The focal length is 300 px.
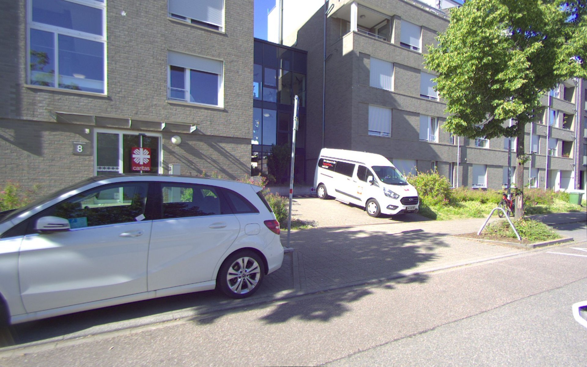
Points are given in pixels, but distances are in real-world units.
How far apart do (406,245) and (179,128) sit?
28.3 ft

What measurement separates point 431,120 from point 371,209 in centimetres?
1357

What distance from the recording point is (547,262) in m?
6.25

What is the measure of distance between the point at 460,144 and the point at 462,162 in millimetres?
1328

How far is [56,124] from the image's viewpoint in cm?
933

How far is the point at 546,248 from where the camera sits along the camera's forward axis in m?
7.60

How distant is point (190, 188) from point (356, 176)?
9546mm

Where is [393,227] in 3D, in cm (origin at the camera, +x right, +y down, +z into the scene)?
(310, 128, 952)

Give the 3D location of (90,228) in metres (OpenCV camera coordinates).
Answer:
(-2.11, 0.42, 3.09)

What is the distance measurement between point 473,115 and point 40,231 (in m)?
10.3

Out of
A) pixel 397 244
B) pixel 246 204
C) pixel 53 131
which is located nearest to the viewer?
pixel 246 204

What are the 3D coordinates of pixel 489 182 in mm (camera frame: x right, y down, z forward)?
(16405, -297, 25465)

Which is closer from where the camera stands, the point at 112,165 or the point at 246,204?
the point at 246,204

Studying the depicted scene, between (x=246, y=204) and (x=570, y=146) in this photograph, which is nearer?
(x=246, y=204)

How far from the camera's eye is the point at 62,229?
2975 mm

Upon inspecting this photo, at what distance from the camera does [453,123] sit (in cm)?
881

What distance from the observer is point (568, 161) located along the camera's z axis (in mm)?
33174

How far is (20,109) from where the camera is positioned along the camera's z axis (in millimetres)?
8882

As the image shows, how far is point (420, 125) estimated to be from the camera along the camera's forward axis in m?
21.1

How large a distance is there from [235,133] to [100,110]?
15.1 ft

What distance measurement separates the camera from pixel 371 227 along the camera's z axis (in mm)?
9294

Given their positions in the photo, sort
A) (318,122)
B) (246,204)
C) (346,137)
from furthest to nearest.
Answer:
1. (318,122)
2. (346,137)
3. (246,204)

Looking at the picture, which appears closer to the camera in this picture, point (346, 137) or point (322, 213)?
point (322, 213)
